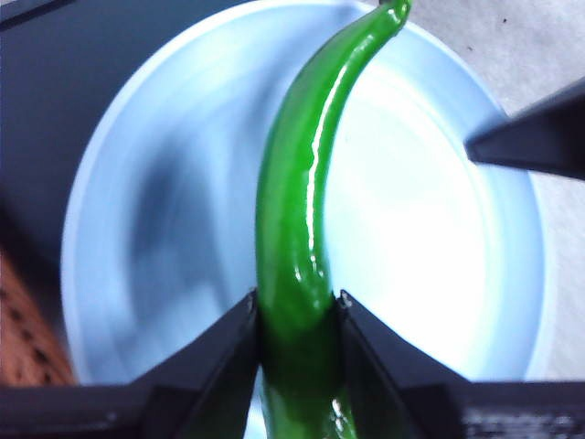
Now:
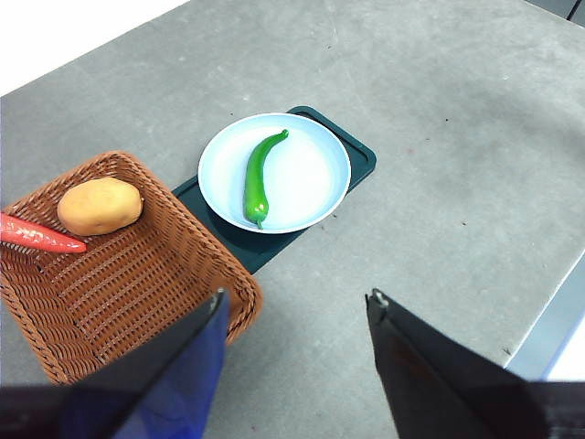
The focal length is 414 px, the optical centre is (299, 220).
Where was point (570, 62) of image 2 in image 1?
out of view
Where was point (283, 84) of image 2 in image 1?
out of view
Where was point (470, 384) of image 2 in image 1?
on the gripper
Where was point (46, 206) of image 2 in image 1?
out of view
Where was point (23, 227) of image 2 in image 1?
out of view
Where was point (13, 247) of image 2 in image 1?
out of view
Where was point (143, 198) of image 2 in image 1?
out of view
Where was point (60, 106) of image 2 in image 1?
out of view
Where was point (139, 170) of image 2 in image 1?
out of view
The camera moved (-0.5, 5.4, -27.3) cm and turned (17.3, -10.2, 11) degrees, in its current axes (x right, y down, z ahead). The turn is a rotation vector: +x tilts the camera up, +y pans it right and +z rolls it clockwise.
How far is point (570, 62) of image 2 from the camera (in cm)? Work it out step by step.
In image 1: out of view, so can't triangulate
Estimated depth ≈ 71.8 cm
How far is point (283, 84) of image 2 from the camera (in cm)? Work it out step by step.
In image 1: out of view, so can't triangulate
Estimated depth ≈ 68.3 cm
